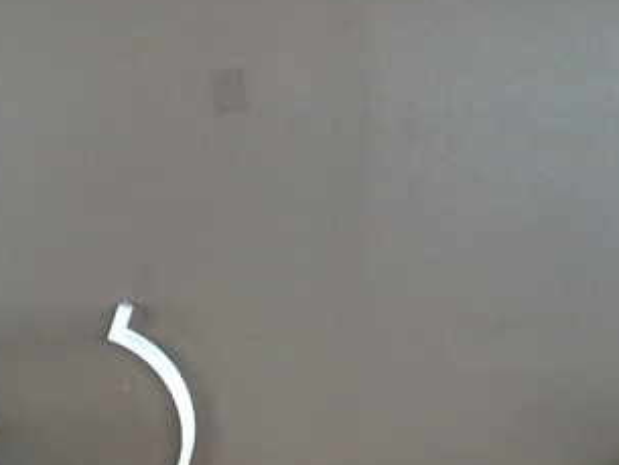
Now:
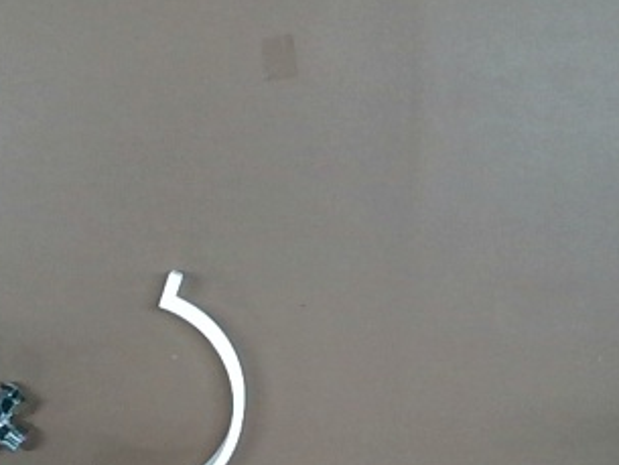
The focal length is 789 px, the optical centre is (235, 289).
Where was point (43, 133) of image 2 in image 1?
out of view
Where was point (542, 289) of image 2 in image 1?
[492, 323]
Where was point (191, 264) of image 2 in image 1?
[142, 296]
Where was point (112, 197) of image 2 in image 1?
[62, 229]
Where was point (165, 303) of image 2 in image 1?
[114, 335]
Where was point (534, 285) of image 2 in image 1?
[484, 319]
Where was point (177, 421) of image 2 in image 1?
[127, 452]
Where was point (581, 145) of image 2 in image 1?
[531, 180]
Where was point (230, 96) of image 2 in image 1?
[180, 129]
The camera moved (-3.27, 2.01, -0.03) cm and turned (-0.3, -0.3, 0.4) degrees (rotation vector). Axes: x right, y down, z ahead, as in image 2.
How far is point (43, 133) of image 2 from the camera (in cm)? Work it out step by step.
In image 1: out of view, so can't triangulate
Estimated depth ≈ 55.8 cm
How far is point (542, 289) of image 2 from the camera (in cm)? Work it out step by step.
In image 1: (492, 323)
Lens distortion: small
Corrected for the turn = (492, 323) rotated by (0.3, 0.3, -0.4) degrees = (497, 317)
Disparity in x = 497 - 542 = -45 px
Pixels from centre = 497 - 235 = 262 px
Depth = (focal length · move right - pixels from centre · move ahead) / disparity = (789 · (-3.27) - 262 · (-0.03)) / (-45) = (-2580.03 - (-7.86)) / (-45) = -2572.17 / (-45) = 57.2 cm
